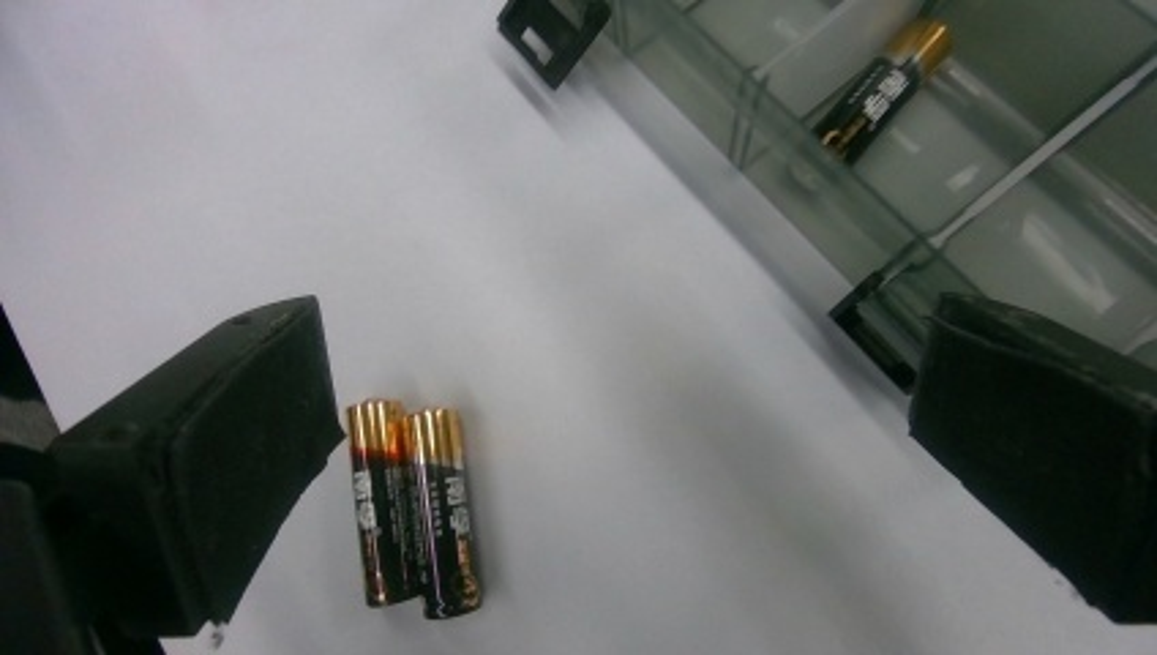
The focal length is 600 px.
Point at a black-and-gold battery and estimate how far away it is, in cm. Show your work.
Position in the image: (380, 443)
Opposite edges: (375, 401), (394, 602)
Size in pixels = √((394 − 375)² + (602 − 401)²) = 202 px
Real size ≈ 4.8 cm
Distance = focal length × real size ÷ size in pixels = 600 × 4.8 ÷ 202 = 14.3 cm
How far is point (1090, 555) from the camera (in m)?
0.062
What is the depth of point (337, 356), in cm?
16.7
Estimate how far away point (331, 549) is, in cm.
15.6
